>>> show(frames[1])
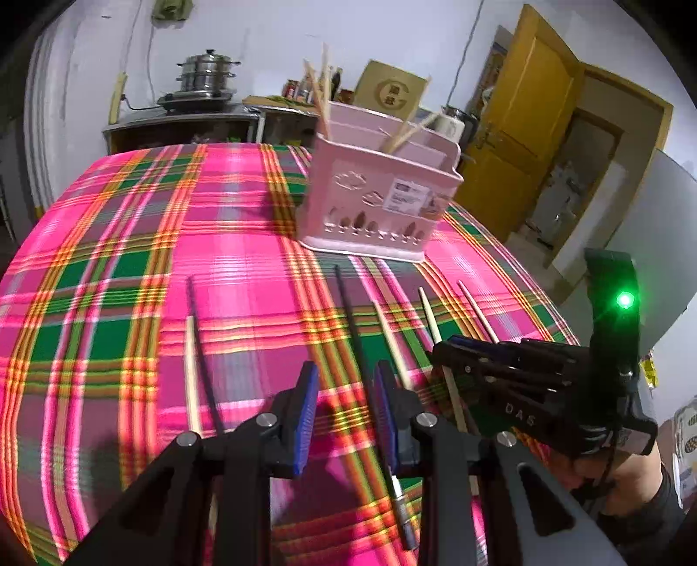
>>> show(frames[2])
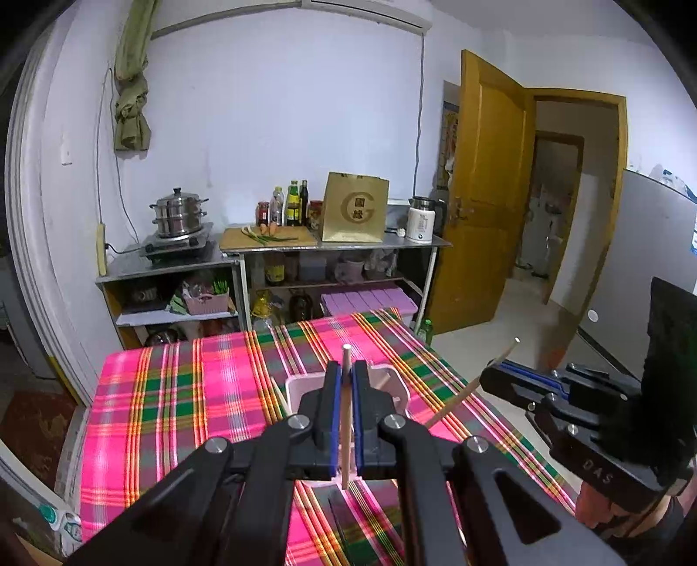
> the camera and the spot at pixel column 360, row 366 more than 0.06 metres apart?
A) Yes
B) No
A
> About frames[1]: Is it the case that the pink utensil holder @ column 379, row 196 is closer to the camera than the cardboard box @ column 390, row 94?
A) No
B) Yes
B
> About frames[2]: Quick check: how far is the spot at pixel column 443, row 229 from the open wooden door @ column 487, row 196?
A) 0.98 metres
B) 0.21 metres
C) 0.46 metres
C
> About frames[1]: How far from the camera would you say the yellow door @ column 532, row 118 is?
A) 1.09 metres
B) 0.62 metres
A
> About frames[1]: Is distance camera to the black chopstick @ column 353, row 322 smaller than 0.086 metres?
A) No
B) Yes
A
